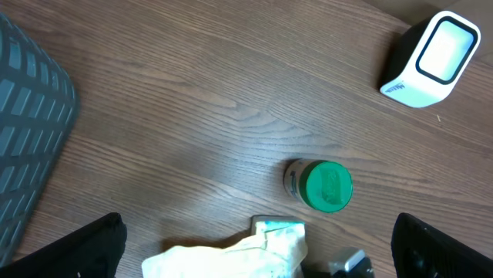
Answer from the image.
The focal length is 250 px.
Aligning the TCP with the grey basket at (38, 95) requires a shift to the left.
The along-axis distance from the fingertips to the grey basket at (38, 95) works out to 146 mm.
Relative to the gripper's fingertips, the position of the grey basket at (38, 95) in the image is higher.
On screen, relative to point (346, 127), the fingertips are lower.
